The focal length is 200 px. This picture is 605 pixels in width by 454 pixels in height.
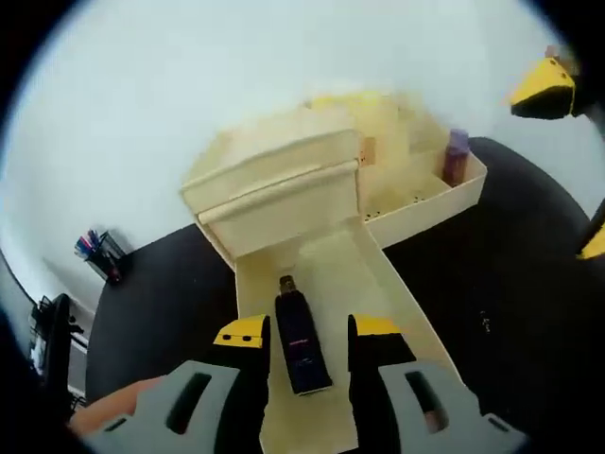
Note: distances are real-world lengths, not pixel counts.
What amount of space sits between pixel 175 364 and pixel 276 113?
0.39m

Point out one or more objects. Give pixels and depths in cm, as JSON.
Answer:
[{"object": "dark navy bottle", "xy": [301, 340], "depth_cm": 13.7}]

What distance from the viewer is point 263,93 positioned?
0.26 m

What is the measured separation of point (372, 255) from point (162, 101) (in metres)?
0.38

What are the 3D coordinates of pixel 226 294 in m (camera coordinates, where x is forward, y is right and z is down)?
(0.223, -0.099, 0.083)

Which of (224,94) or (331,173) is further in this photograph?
(224,94)

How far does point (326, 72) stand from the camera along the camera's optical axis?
25.6 centimetres

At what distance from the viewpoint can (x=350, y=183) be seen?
15.6 cm

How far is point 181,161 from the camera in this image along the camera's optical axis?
0.29 m

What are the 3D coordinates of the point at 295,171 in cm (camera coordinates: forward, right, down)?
(13.5, -0.8, -3.8)

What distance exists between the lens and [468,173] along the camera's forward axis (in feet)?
0.70

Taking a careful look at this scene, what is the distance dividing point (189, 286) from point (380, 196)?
29.6 centimetres

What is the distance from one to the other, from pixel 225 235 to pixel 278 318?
0.274ft

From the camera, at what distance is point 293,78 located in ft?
0.83

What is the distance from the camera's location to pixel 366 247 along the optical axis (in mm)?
187

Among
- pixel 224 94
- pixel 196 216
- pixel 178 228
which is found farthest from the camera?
pixel 178 228

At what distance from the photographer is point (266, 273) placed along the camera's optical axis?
0.20m

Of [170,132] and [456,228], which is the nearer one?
[456,228]
